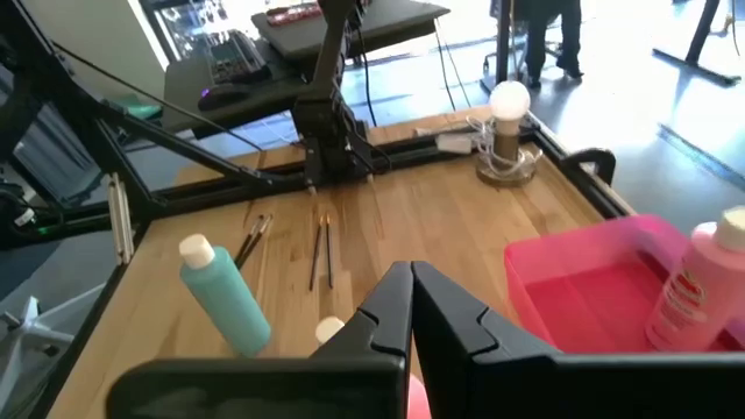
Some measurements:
If the tall teal bottle seen at (x=211, y=275) were knocked straight sideways toward the farther of the photo's left and right edges, which edge would it head for, right or left?
Answer:
Right
Would taping a card over the left half of the image leave the tall pink bottle seen at (x=702, y=298) mostly uncovered?
Answer:
Yes
In the camera's view, would moving the gripper a little to the left bring it sideways nearer to the tall pink bottle seen at (x=702, y=298)?
Answer:
No
Sweeping left in the camera image, does the gripper travel away from or toward the tall teal bottle seen at (x=211, y=275)?
Answer:
Toward
